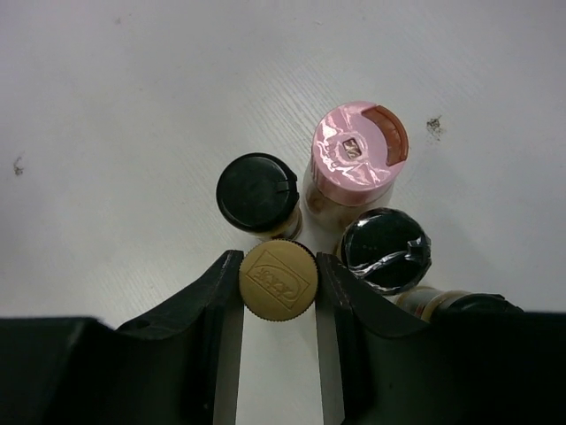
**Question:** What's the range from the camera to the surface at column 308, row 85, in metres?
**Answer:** 0.290 metres.

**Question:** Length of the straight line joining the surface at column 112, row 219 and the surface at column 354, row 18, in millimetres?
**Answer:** 265 millimetres.

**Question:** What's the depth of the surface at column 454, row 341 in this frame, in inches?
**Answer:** 1.4 inches.

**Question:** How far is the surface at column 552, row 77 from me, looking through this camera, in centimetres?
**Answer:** 27.1 centimetres.

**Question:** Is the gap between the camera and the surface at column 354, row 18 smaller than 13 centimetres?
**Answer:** No.

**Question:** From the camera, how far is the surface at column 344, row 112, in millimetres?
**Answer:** 172 millimetres.

